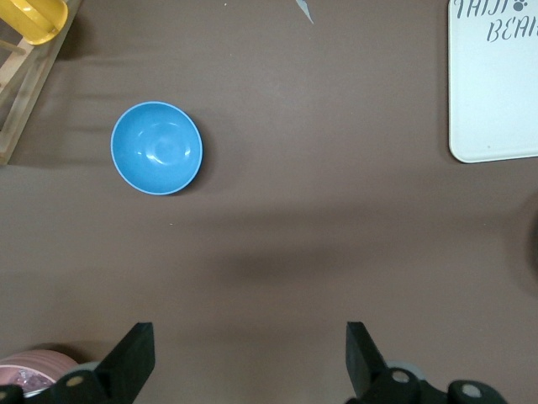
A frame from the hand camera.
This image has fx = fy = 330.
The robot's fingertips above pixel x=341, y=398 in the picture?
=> yes
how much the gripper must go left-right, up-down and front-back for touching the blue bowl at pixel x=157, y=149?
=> left: 0.171 m, up: 0.120 m, forward: 0.361 m
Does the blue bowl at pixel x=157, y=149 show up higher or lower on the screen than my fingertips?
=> higher
